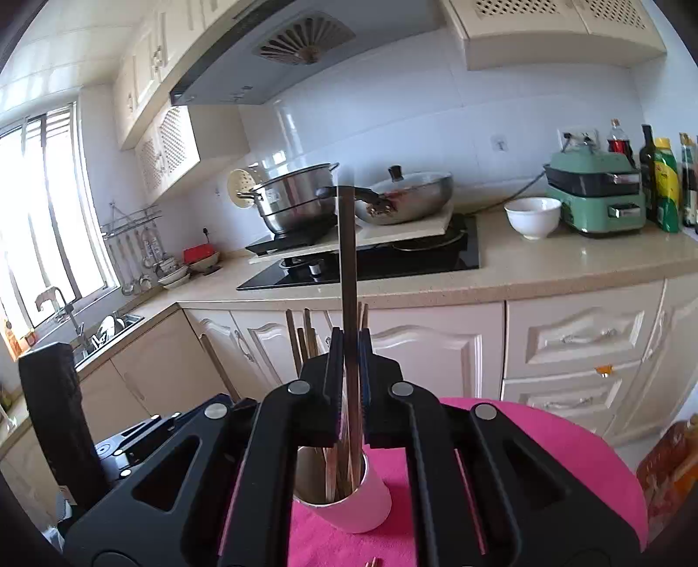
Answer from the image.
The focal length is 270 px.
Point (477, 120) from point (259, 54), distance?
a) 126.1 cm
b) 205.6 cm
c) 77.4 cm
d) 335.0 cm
c) 77.4 cm
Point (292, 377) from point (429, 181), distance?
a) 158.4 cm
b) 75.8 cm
b) 75.8 cm
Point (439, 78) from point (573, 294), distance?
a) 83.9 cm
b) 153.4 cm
a) 83.9 cm
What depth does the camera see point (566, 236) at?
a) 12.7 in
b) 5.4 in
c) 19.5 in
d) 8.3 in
c) 19.5 in
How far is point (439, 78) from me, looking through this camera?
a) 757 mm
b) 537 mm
a) 757 mm
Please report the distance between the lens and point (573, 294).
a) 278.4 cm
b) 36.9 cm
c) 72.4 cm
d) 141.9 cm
b) 36.9 cm
